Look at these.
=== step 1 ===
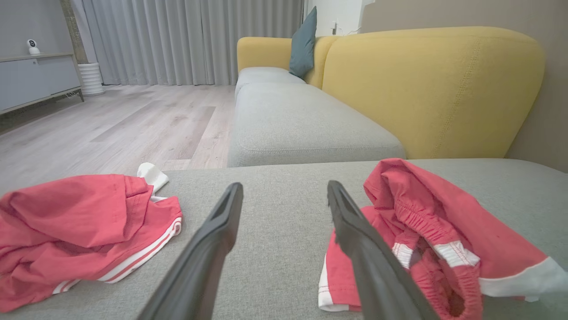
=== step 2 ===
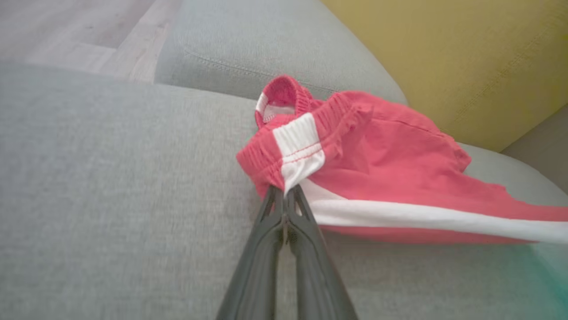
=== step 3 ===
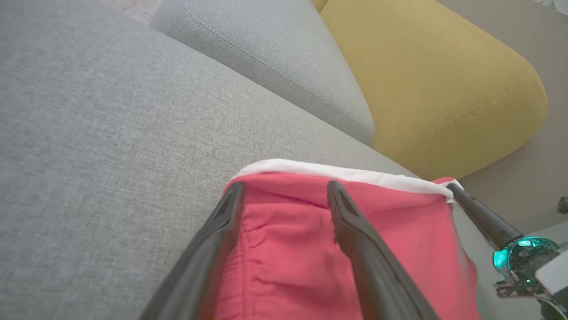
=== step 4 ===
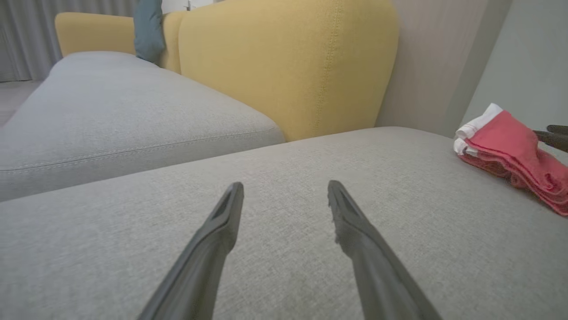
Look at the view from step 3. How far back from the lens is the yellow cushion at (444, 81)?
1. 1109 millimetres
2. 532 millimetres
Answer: 2
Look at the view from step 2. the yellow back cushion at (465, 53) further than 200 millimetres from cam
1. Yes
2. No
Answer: 1
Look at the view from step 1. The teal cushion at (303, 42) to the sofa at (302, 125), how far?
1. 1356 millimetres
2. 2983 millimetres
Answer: 1
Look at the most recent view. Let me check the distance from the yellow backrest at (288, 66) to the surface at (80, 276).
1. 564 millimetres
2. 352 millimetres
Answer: 1
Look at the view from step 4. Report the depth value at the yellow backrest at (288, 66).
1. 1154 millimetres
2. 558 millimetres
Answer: 2
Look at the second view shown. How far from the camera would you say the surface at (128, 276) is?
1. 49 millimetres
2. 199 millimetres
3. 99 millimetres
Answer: 3
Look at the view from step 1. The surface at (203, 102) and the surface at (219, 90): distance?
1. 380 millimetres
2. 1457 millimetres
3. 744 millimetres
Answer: 3
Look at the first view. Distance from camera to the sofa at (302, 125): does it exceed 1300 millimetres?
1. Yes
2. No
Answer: 2
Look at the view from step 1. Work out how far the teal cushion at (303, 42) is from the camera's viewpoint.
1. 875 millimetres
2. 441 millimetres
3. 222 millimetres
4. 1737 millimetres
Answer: 4
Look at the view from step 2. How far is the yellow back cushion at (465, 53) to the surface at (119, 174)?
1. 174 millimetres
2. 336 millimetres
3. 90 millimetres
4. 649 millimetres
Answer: 4
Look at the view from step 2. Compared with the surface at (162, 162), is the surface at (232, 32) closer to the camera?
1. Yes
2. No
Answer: 2
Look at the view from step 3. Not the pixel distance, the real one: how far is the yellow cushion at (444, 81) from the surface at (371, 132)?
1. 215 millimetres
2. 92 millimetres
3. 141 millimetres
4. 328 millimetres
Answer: 1
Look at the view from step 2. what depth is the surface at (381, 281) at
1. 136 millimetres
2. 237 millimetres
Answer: 1
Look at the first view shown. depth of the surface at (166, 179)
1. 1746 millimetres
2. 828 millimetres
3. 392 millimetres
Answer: 3
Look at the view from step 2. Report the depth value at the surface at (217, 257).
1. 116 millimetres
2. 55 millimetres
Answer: 1
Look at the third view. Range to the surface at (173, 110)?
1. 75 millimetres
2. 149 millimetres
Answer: 2
